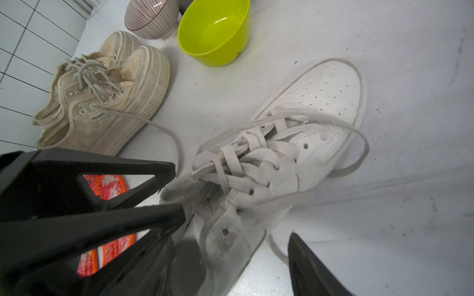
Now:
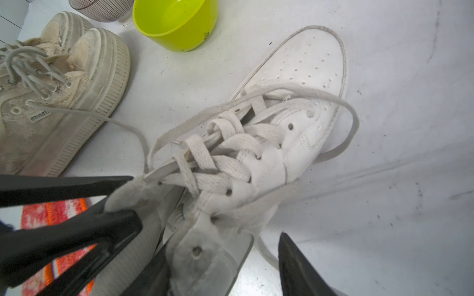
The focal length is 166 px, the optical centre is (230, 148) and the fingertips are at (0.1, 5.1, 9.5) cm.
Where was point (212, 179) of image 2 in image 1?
[239, 181]
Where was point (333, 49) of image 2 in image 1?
[352, 81]
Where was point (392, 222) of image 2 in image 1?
[404, 232]
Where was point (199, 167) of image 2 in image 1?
[230, 170]
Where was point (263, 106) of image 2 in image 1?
[284, 126]
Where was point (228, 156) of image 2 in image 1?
[252, 164]
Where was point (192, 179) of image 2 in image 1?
[224, 179]
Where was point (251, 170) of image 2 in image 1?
[269, 178]
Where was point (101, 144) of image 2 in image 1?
[141, 143]
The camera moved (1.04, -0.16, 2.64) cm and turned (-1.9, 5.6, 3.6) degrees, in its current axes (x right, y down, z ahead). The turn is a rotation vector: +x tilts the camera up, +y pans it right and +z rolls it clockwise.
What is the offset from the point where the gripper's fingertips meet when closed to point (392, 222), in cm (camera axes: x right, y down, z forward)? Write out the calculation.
In image 1: (404, 232)
Lens distortion: small
Corrected for the turn = (404, 232) rotated by (1.9, -5.6, -3.6) degrees = (375, 209)
Disparity in x = 375 - 392 = -17 px
Pixels from centre = 375 - 230 = 145 px
Depth = (focal length * move right - pixels from centre * move ahead) / disparity = (166 * 1.04 - 145 * 2.64) / (-17) = (172.64 - 382.8) / (-17) = -210.16 / (-17) = 12.4 cm
Right of the camera ≈ 12.1 cm
Down from the camera ≈ 5.2 cm
From the fingertips = (right, down, depth) - fingertips = (12.1, 5.2, 12.4) - (0.1, 5.1, 9.5) = (12.0, 0.1, 2.9) cm
Is that point where the fingertips would close? no
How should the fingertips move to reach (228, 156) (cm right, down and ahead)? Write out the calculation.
In image 1: (252, 164)
Lens distortion: small
Corrected for the turn = (252, 164) rotated by (1.9, -5.6, -3.6) degrees = (236, 157)
Disparity in x = 236 - 228 = 8 px, too small to triangulate
Depth by eye ≈ 9.6 cm
Right of the camera = (x - centre x) * depth / focal length = (228 - 230) * 9.6 / 166 = -0.1 cm
Down from the camera = (y - centre y) * depth / focal length = (156 - 148) * 9.6 / 166 = 0.5 cm
From the fingertips = (right, down, depth) - fingertips = (-0.1, 0.5, 9.6) - (0.1, 5.1, 9.5) = (-0.2, -4.6, 0.1) cm
Is that point where the fingertips would close? no
